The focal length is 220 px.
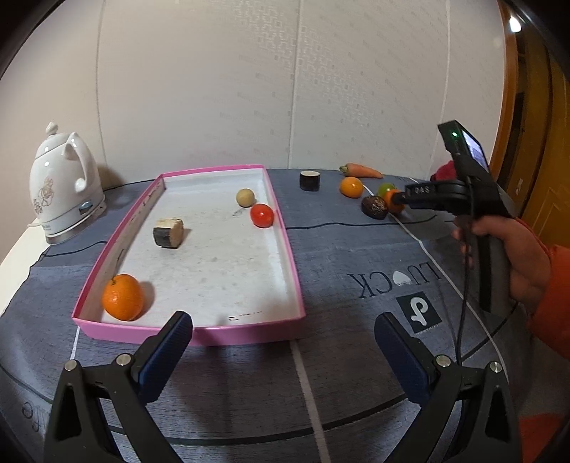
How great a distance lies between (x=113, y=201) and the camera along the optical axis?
312 mm

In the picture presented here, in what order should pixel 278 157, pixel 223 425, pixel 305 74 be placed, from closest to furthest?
pixel 223 425
pixel 305 74
pixel 278 157

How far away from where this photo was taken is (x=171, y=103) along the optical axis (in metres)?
0.294

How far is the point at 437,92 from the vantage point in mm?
332

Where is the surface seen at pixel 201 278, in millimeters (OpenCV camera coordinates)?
(-75, 28, 192)

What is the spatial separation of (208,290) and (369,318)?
141mm

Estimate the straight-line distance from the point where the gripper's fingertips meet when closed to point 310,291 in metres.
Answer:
0.063

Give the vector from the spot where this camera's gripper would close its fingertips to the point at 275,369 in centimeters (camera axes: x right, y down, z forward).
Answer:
(-0.5, 4.7, 0.2)

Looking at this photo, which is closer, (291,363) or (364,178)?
(291,363)

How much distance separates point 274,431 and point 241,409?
1.00 inches

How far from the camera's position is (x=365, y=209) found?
11.68 inches

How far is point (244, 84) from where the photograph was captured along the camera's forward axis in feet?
0.995

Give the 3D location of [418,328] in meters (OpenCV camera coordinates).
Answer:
(0.121, 0.071, 0.158)

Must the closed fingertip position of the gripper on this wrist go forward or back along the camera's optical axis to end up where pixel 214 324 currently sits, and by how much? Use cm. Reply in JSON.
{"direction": "forward", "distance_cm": 2.5}

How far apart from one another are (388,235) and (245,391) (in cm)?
24.7

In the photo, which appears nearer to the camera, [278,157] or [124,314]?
[124,314]

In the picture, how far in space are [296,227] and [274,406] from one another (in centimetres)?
20.0

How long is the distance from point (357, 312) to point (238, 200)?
0.203 meters

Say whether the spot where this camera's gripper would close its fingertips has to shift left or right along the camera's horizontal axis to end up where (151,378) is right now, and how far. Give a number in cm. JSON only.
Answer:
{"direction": "left", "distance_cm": 4.8}

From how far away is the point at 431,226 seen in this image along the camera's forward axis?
293 millimetres

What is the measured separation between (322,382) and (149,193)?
1.081 feet

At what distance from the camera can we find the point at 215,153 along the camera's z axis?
0.378m

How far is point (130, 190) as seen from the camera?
345 millimetres

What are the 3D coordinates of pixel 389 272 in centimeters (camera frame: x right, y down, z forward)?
(11.3, 2.6, 21.2)

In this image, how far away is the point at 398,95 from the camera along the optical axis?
1.123 feet

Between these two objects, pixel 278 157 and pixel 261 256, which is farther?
pixel 278 157

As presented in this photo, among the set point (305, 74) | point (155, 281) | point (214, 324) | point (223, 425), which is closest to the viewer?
point (223, 425)
